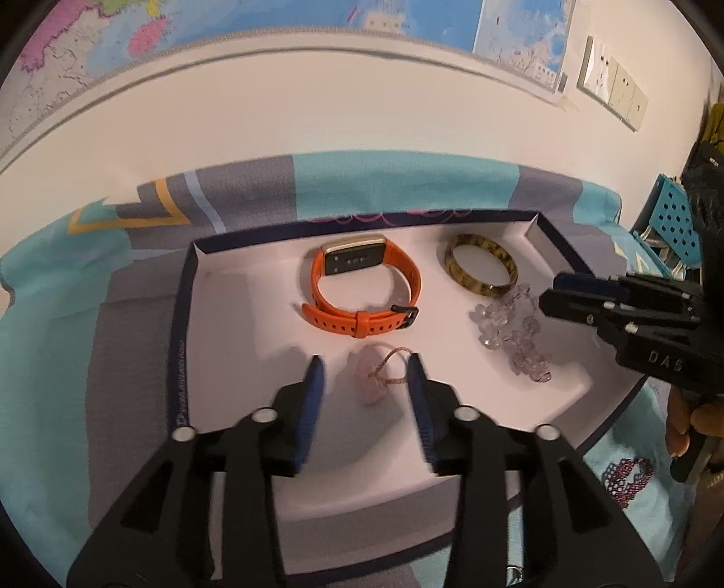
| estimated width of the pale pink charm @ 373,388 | 16 millimeters |
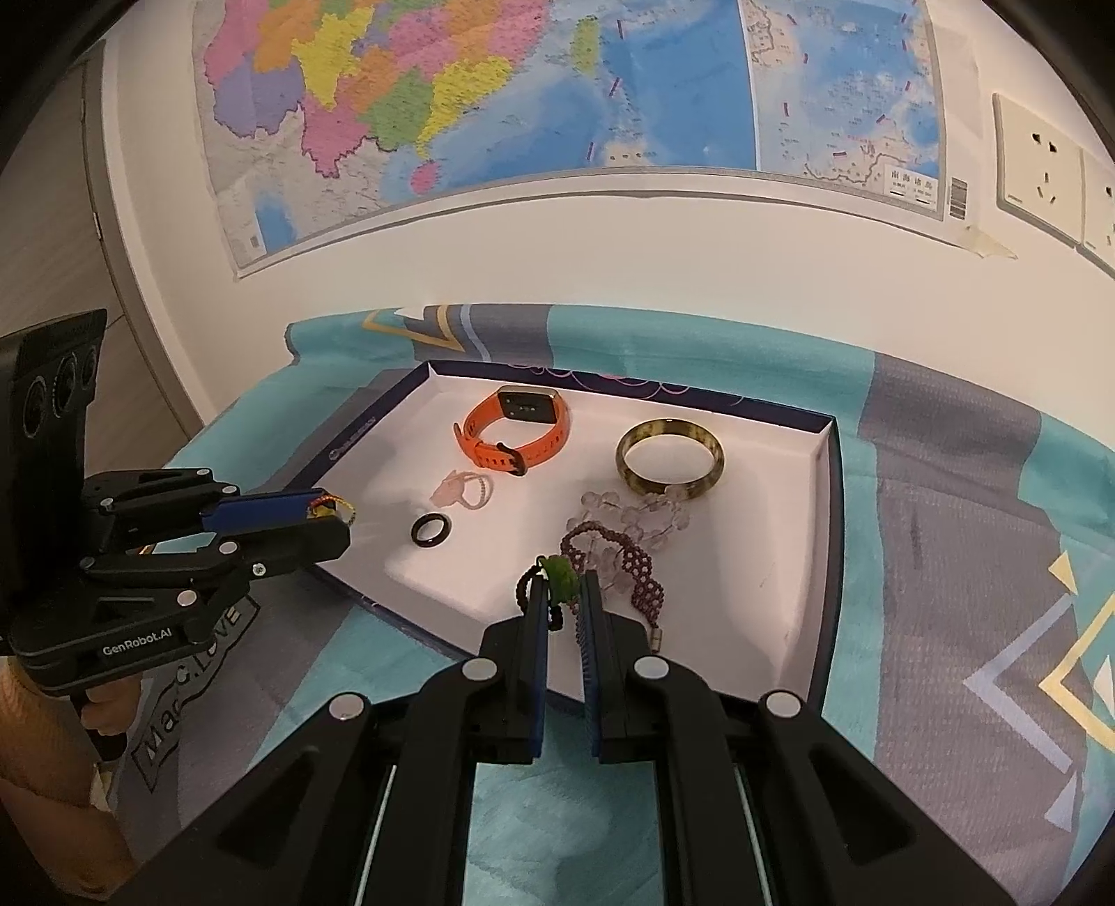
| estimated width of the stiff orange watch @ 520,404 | 68 millimeters |
